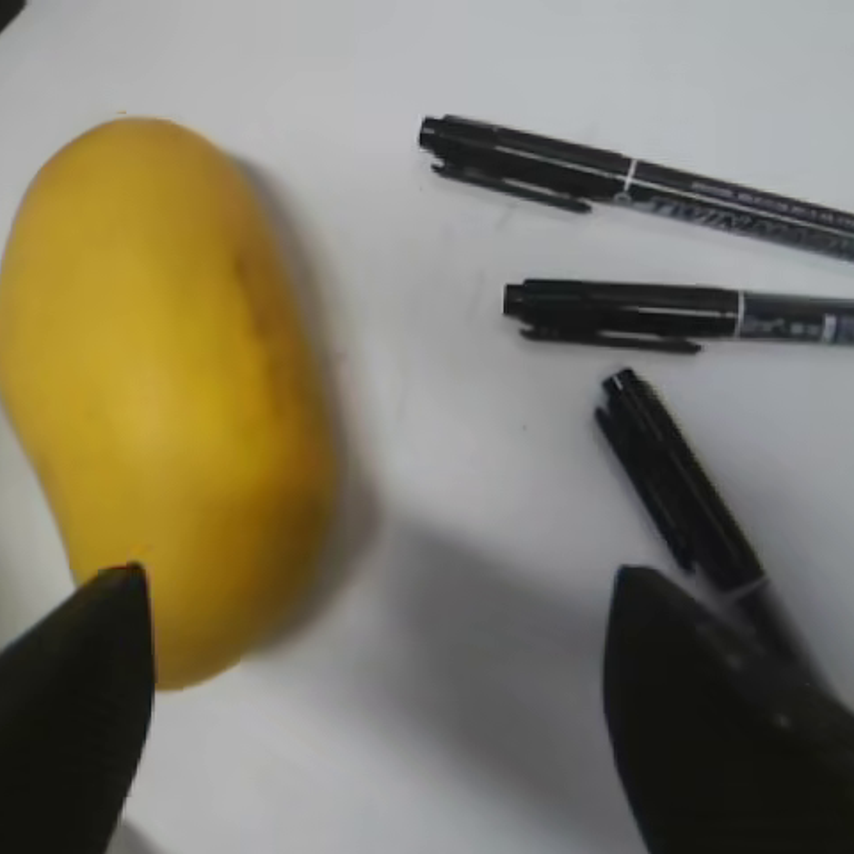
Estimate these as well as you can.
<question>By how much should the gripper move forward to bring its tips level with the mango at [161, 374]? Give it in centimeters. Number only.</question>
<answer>5</answer>
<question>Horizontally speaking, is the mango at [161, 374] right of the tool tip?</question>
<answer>No</answer>
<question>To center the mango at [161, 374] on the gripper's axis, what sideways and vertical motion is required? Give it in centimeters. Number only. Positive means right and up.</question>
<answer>[-4, 2]</answer>
